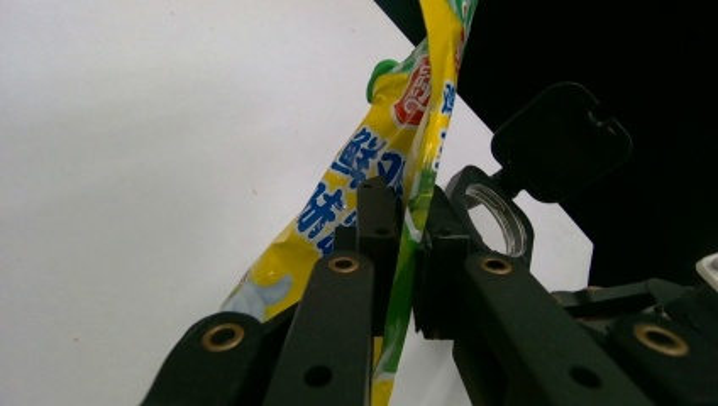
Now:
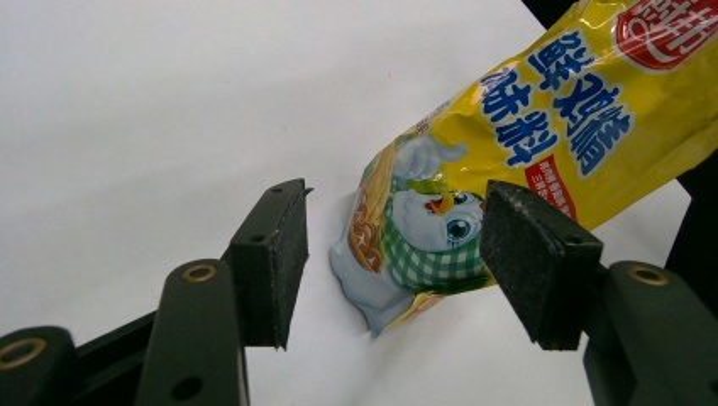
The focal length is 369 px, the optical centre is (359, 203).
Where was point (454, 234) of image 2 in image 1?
out of view
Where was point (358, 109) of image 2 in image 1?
[204, 260]
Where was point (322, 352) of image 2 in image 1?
out of view
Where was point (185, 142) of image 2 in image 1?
out of view
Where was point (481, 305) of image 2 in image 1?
out of view
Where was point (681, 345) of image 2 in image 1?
on the gripper
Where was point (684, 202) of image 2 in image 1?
[588, 252]
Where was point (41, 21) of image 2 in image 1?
out of view
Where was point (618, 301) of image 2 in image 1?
on the gripper
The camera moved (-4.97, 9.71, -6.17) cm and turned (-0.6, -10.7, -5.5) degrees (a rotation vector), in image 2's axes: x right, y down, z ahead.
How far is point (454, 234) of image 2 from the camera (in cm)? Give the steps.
Same point in image 1: out of view, so can't triangulate
Depth by eye ≈ 15.8 cm
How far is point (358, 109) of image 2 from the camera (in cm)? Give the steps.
Same point in image 1: (204, 260)
Lens distortion: small
Corrected for the turn = (204, 260) rotated by (0.6, 10.7, 5.5) degrees = (276, 242)
Parallax in y = 242 - 109 = 133 px
Pixels from centre = 242 - 203 = 39 px
Depth = (focal length * move down - pixels from centre * move ahead) / parallax = (369 * 9.71 - 39 * (-6.17)) / 133 = (3582.99 - (-240.63)) / 133 = 3823.62 / 133 = 28.7 cm
